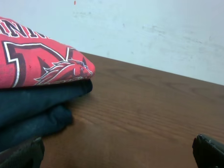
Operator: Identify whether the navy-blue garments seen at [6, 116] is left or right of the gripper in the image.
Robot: Left, I think.
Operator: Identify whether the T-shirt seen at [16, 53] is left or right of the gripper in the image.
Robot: Left, I think.
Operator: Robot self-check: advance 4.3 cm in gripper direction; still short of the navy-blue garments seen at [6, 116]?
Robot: yes
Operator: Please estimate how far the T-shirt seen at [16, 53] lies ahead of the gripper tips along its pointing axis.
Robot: Estimated 0.108 m.
